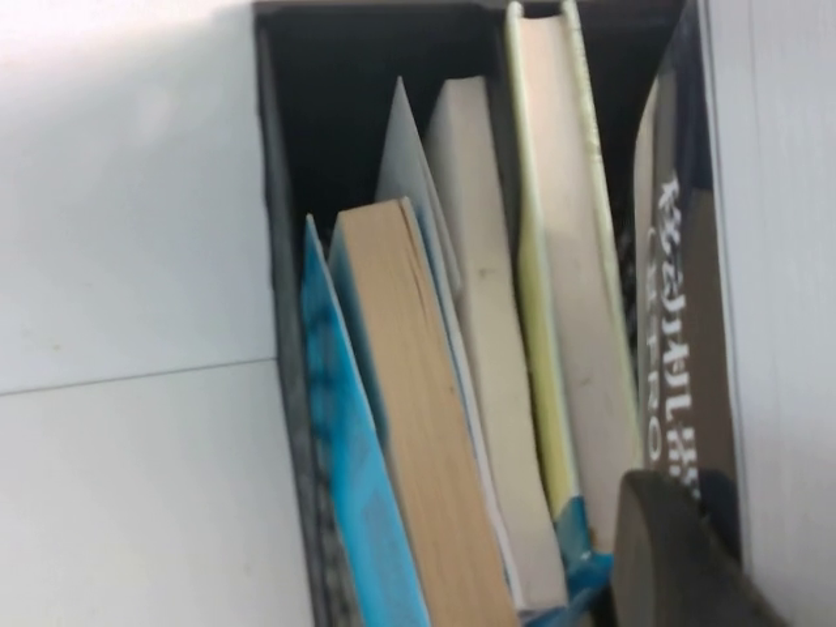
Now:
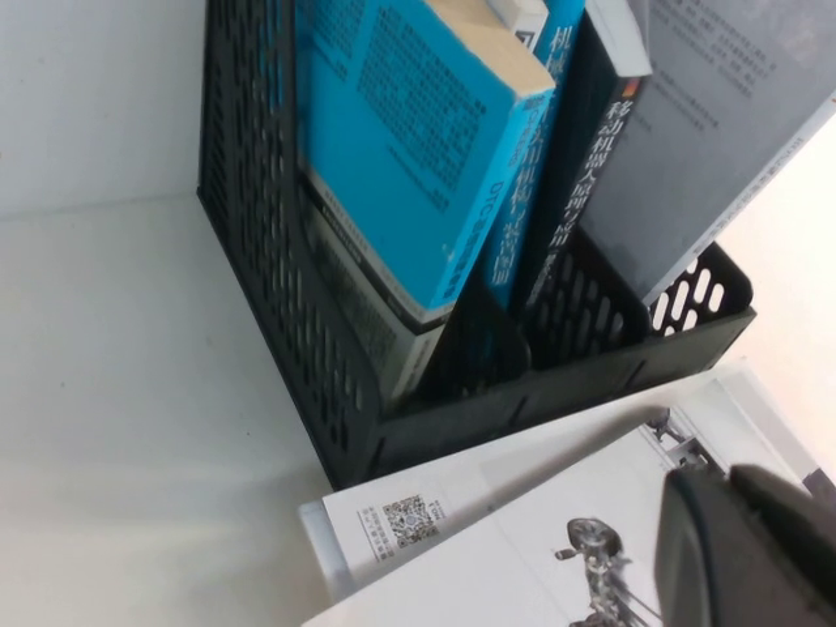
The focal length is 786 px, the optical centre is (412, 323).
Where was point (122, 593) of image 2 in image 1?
out of view
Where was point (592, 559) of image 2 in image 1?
out of view
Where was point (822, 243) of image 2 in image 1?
out of view
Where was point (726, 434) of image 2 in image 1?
out of view
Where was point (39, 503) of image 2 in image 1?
out of view
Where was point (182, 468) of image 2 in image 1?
out of view
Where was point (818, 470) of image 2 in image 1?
out of view
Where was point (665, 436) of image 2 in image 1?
out of view
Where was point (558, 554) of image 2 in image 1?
out of view
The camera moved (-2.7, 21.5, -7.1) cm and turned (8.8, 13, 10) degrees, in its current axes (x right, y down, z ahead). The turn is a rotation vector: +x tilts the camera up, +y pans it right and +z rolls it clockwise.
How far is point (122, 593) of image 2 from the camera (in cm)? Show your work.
Match in image 1: out of view, so can't triangulate
Estimated depth ≈ 37.9 cm
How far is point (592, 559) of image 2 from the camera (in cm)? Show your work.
Match in image 1: out of view, so can't triangulate
Estimated depth ≈ 37.2 cm
